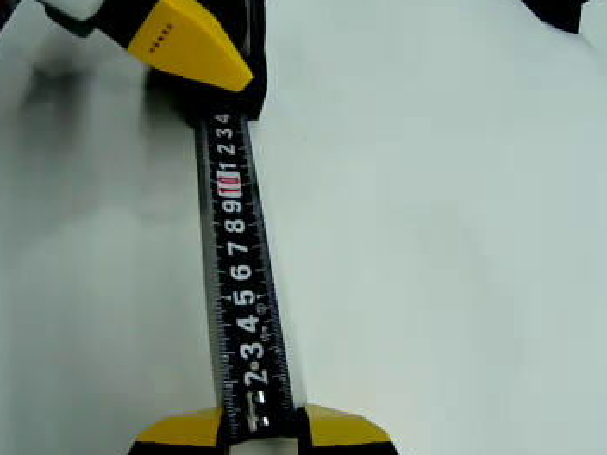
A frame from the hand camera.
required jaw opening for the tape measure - 2.3 cm
